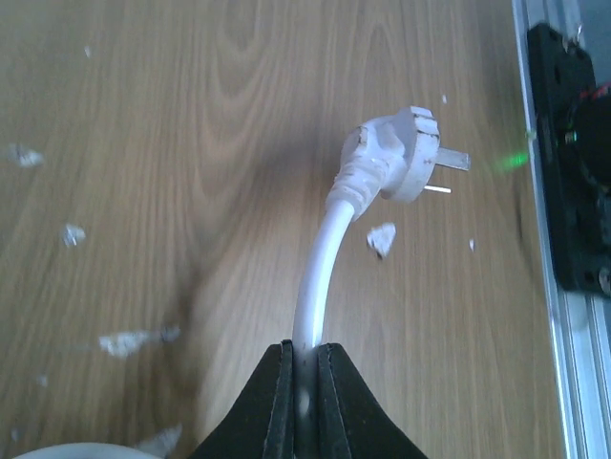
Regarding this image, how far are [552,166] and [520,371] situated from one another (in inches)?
5.31

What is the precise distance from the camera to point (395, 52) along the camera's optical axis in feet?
0.671

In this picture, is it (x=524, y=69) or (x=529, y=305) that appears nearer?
(x=529, y=305)

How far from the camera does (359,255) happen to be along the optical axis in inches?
6.38

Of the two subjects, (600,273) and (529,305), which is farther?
(600,273)

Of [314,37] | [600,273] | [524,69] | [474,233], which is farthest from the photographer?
[524,69]

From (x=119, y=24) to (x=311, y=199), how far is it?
0.096m

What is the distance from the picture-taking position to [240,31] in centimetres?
15.9

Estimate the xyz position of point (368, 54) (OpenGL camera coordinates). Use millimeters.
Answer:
(34, 93, -194)

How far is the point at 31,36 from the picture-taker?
120mm

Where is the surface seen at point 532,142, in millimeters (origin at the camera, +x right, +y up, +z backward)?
(154, 62, -251)

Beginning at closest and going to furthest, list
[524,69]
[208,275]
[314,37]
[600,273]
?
[208,275] → [314,37] → [600,273] → [524,69]

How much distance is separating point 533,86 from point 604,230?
0.111 metres

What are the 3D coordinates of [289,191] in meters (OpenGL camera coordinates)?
(-0.006, 0.017, -0.153)

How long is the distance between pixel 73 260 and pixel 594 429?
0.276 m

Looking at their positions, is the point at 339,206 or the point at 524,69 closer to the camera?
the point at 339,206

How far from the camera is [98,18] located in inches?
5.20

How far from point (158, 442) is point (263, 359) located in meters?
0.062

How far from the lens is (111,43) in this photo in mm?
132

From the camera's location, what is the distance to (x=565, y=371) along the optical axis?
8.35 inches

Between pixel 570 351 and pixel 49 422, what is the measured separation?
0.256m

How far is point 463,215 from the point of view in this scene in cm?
20.0

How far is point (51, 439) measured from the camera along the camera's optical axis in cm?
10.1
